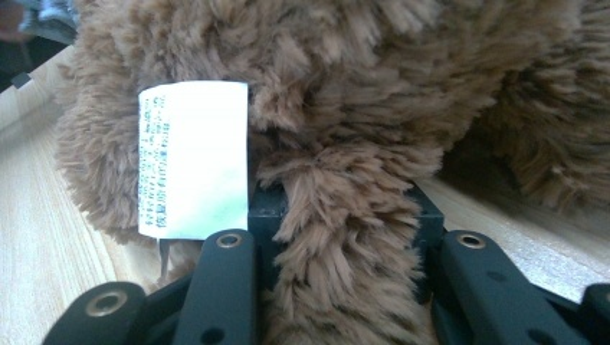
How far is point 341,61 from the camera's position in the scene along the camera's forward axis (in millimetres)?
72

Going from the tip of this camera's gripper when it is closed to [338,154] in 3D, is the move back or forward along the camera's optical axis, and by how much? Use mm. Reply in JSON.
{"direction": "back", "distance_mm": 30}

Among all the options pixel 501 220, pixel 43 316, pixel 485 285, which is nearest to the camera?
pixel 485 285

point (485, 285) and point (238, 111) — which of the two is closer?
point (485, 285)

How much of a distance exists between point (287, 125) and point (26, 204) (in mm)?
248

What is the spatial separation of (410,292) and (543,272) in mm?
56

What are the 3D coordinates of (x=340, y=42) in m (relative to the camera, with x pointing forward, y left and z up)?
(0.071, -0.008, 0.030)

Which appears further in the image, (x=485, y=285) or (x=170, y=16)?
(x=170, y=16)

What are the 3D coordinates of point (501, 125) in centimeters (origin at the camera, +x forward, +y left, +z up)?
(9.8, -6.2, 1.5)

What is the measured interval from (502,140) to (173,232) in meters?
0.107

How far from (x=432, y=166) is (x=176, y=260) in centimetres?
7.9

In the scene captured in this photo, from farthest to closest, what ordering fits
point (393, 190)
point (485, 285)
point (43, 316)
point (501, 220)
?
point (43, 316) > point (501, 220) > point (393, 190) > point (485, 285)

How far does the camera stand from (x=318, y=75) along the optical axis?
75 millimetres

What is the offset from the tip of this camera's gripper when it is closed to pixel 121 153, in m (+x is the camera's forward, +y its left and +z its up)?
(0.002, 0.076, 0.016)

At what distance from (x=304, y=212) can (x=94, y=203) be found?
0.097 meters

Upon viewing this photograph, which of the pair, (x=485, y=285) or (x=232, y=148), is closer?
(x=485, y=285)

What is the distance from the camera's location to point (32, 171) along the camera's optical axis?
0.825 feet

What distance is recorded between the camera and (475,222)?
11.5cm

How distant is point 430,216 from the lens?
77 millimetres

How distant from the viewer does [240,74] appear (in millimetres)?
82

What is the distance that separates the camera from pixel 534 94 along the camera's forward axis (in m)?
0.086

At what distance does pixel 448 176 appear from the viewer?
0.124 meters

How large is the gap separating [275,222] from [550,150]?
8.2 cm

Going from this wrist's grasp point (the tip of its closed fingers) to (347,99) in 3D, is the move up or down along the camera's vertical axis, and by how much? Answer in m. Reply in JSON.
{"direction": "up", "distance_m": 0.027}

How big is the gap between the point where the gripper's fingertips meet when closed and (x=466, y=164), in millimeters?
58

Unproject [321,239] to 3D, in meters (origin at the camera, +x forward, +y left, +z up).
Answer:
(0.074, -0.004, -0.016)

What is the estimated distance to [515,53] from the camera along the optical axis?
74 millimetres
